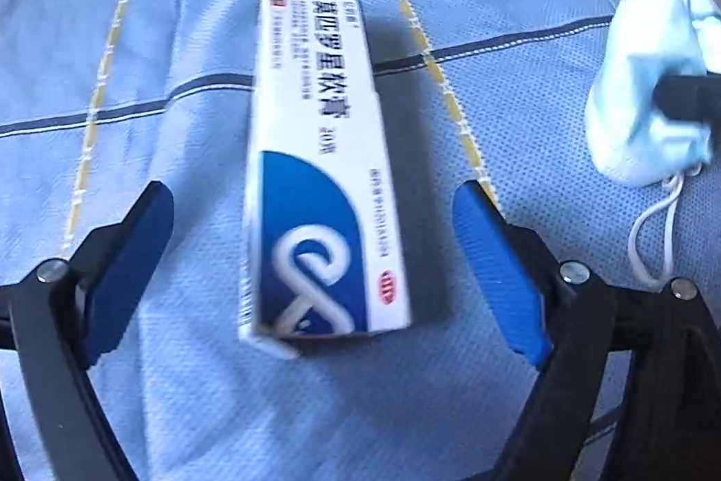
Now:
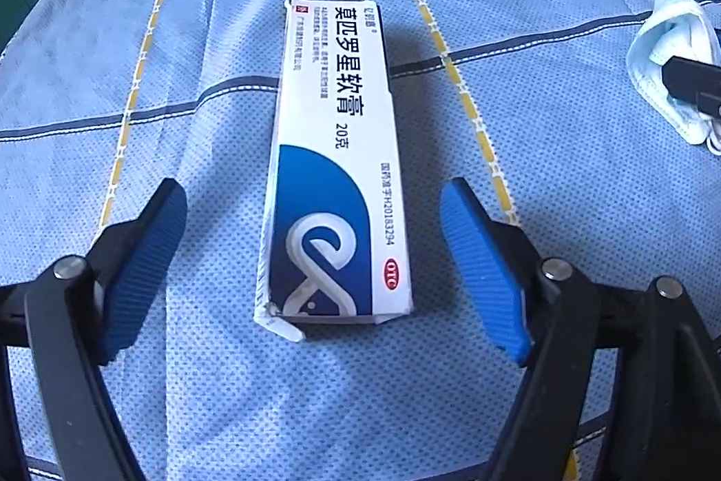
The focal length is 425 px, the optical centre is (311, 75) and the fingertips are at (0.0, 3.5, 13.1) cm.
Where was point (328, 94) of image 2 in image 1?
[311, 95]
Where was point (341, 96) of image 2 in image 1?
[324, 97]
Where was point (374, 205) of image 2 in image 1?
[365, 214]
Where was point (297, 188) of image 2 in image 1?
[283, 198]
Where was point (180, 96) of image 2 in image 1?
[149, 93]
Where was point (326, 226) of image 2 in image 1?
[317, 238]
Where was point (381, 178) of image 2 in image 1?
[371, 185]
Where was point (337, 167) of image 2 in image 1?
[323, 174]
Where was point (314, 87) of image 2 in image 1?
[295, 87]
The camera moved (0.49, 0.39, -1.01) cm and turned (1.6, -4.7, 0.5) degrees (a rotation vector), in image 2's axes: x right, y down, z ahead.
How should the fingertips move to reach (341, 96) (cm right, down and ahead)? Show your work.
Match in image 1: (324, 97)
Lens distortion: small
With the camera's turn undone = (324, 97) rotated by (-1.6, 4.7, -0.5) degrees = (359, 109)
Parallax in x = 359 − 341 = 18 px
Pixels from centre = 359 − 311 = 48 px
Depth = (focal length × move right − pixels from centre × move ahead) ÷ parallax = (425 × 0.49 − 48 × (-1.01)) ÷ 18 = (208.25 − (-48.48)) ÷ 18 = 256.73 ÷ 18 = 14.3 cm
Right of the camera = (x − centre x) × depth ÷ focal length = (341 − 311) × 14.3 ÷ 425 = 1.0 cm
Down from the camera = (y − centre y) × depth ÷ focal length = (96 − 75) × 14.3 ÷ 425 = 0.7 cm
From the fingertips = (right, down, depth) − fingertips = (1.0, 0.7, 14.3) − (0.0, 3.5, 13.1) = (1.0, -2.8, 1.2) cm
Between the fingers? no
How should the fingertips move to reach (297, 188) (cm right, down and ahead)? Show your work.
Match in image 1: (283, 198)
Lens distortion: small
With the camera's turn undone = (283, 198) rotated by (-1.6, 4.7, -0.5) degrees = (319, 211)
Parallax in y = 211 − 188 = 23 px
Pixels from centre = 211 − 75 = 136 px
Depth = (focal length × move down − pixels from centre × move ahead) ÷ parallax = (425 × 0.39 − 136 × (-1.01)) ÷ 23 = (165.75 − (-137.36)) ÷ 23 = 303.11 ÷ 23 = 13.2 cm
Right of the camera = (x − centre x) × depth ÷ focal length = (297 − 311) × 13.2 ÷ 425 = -0.4 cm
Down from the camera = (y − centre y) × depth ÷ focal length = (188 − 75) × 13.2 ÷ 425 = 3.5 cm
From the fingertips = (right, down, depth) − fingertips = (-0.4, 3.5, 13.2) − (0.0, 3.5, 13.1) = (-0.4, 0.0, 0.1) cm
Between the fingers? yes
